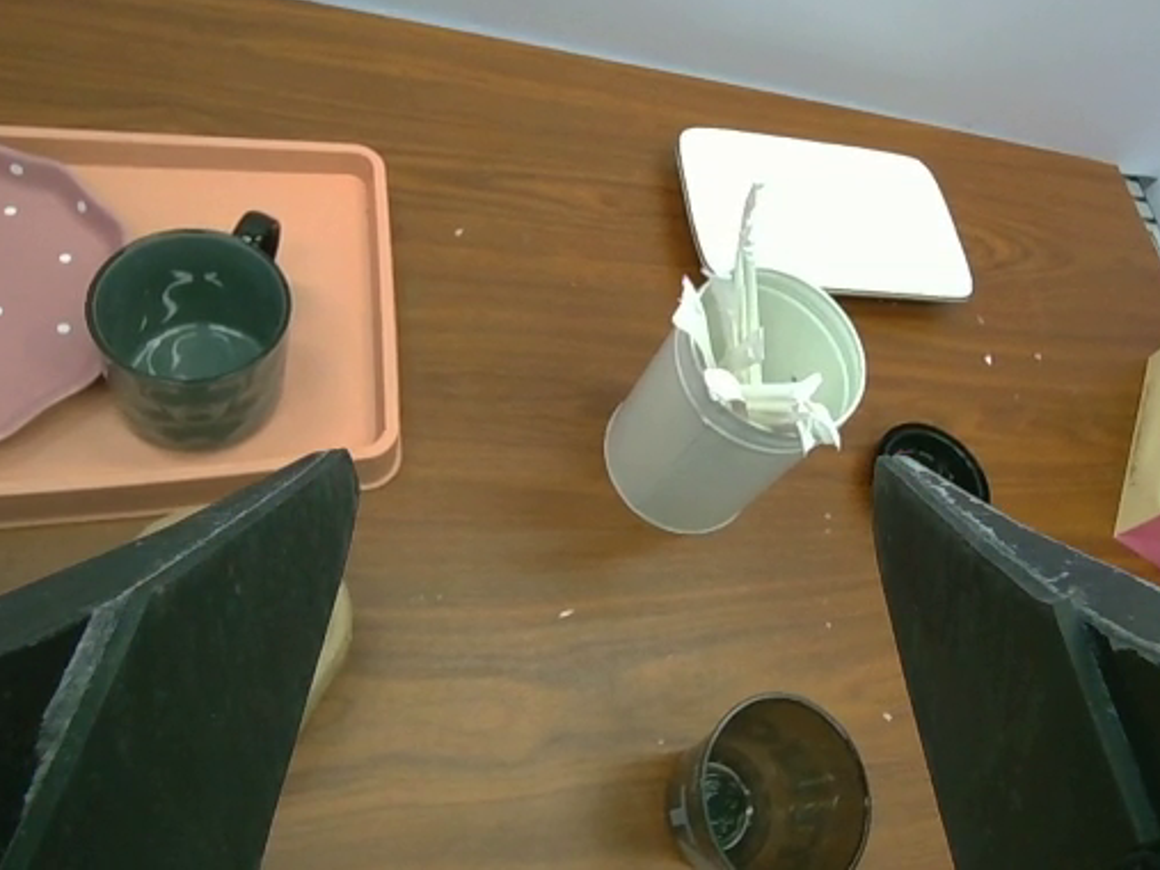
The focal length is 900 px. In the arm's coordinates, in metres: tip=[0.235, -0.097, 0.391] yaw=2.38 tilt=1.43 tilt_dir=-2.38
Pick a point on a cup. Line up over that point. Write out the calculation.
Cup: at (191, 307)
Where the gripper would land: (400, 766)
Gap right in the image ≈ -0.144 m
Gap up in the image ≈ 0.206 m
Image right, in the arm's axes = (cos(yaw), sin(yaw)) = (cos(2.38), sin(2.38)) = (-0.724, 0.690)
Image up, in the arm's axes = (-sin(yaw), cos(yaw)) = (-0.690, -0.724)
Move = gap right × image right + gap up × image up = -0.144 × (-0.724, 0.690) + 0.206 × (-0.690, -0.724) = (-0.038, -0.249) m
Target = tip + move = (0.235, -0.097) + (-0.038, -0.249) = (0.197, -0.346) m
Distance to move = √((-0.038)² + (-0.249)²) = 0.252 m
Lined up to begin with (within 0.02 m)? 0.252 ≥ 0.02, so no
